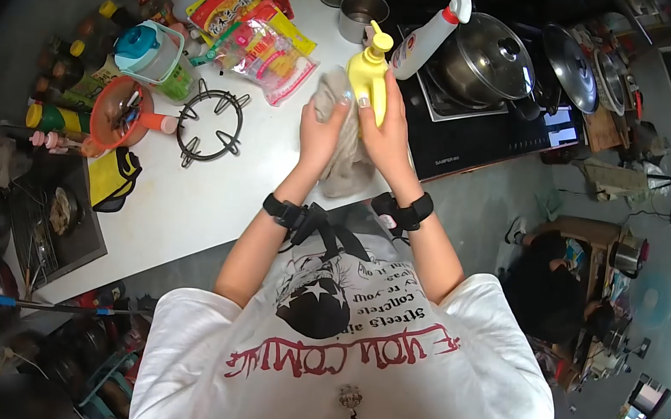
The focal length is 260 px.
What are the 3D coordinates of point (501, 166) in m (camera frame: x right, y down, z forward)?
(1.087, -0.303, 1.473)

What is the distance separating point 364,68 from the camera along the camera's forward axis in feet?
1.180

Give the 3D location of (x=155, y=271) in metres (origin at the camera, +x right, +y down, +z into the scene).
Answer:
(-1.048, 0.339, 1.228)

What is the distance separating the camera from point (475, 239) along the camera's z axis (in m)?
1.476

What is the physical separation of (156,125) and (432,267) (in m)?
0.543

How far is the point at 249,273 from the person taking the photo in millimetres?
341

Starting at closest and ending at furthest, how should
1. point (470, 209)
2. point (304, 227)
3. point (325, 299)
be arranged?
1. point (325, 299)
2. point (304, 227)
3. point (470, 209)

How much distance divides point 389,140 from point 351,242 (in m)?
0.213

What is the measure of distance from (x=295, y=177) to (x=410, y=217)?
6.68 inches

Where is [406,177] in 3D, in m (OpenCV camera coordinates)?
(0.095, -0.044, 0.346)

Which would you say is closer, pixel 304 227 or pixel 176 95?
pixel 304 227

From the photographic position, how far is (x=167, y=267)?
1232 millimetres

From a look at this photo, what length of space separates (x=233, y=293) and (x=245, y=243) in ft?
0.240

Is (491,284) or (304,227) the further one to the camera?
(304,227)

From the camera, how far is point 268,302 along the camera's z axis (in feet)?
1.081

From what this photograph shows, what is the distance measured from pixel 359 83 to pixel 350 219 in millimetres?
566

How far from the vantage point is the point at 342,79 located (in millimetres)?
351

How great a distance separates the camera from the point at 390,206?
39.8 centimetres

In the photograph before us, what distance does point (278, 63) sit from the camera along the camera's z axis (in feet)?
1.627

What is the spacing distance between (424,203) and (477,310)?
6.28 inches

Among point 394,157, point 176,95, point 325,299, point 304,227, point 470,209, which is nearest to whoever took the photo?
point 325,299

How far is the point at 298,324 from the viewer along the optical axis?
0.750 feet
